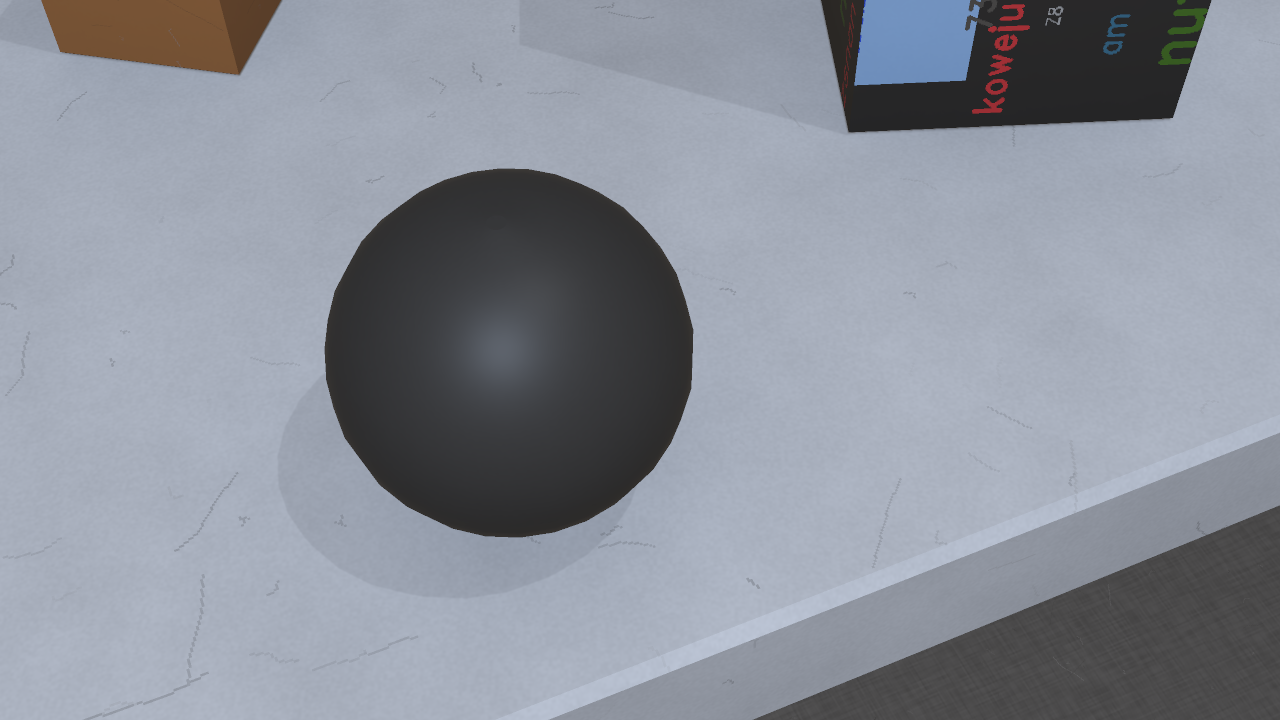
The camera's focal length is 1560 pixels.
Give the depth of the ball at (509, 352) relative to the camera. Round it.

20 cm.

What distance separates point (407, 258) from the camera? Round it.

21 cm.

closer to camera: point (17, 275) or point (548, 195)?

Point (548, 195).

